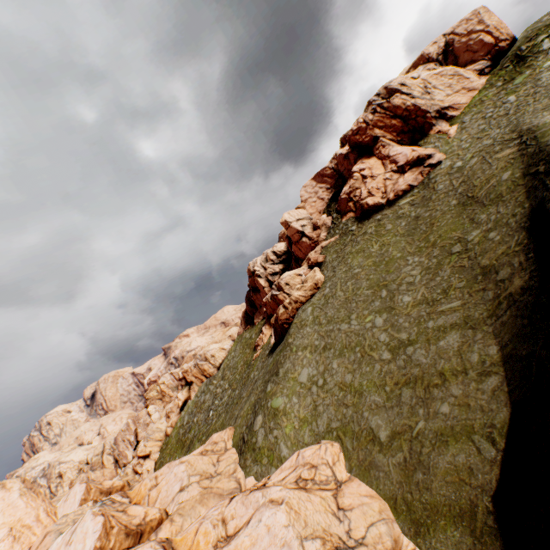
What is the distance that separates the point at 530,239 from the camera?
1556cm

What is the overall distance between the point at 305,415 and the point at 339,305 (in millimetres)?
11859

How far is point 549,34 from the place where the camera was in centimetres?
3144

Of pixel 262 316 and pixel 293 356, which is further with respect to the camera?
pixel 262 316

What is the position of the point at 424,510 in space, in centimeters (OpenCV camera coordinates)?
(680, 1066, 1248)

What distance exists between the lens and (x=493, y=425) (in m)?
12.2

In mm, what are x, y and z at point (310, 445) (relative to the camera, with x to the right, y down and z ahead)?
(2748, 13143, 21188)

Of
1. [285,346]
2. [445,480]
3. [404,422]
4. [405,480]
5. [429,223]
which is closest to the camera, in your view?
[445,480]

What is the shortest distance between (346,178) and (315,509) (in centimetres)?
4607

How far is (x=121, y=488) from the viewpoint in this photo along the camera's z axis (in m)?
29.1

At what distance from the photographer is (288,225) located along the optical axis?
168 feet

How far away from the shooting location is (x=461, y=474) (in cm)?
1212

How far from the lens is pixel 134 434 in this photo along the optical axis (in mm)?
63344

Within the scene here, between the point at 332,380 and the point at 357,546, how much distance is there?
39.6 feet

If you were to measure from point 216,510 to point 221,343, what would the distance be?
5245cm

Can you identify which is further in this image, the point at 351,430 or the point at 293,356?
the point at 293,356

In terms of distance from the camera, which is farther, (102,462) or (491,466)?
(102,462)

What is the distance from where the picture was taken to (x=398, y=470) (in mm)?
14898

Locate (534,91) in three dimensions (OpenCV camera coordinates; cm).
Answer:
(2668, -1889, 2831)

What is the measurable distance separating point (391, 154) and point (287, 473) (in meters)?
40.4

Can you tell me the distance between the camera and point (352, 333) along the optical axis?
26078 millimetres

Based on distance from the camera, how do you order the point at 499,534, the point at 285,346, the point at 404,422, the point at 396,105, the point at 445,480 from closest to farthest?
the point at 499,534, the point at 445,480, the point at 404,422, the point at 285,346, the point at 396,105

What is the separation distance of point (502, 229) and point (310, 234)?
3229 cm
